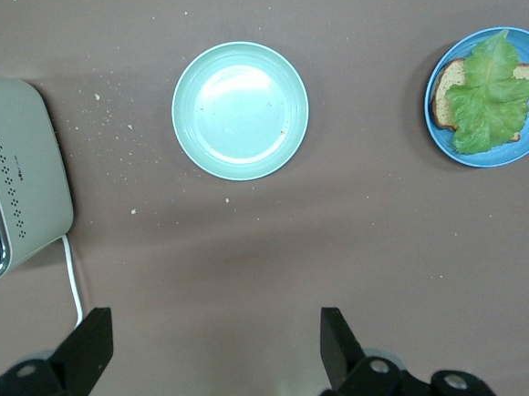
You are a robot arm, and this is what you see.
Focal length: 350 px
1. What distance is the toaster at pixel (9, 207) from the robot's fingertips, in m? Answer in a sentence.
From the fingertips, the distance to the toaster at pixel (9, 207) comes to 0.351 m.
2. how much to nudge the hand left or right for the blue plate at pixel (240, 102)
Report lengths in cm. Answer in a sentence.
I need to move sideways to line up with the blue plate at pixel (240, 102), and the move is 1.0 cm to the right.
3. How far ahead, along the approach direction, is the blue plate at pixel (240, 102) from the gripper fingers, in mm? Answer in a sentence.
The axial distance from the jaws to the blue plate at pixel (240, 102) is 377 mm.
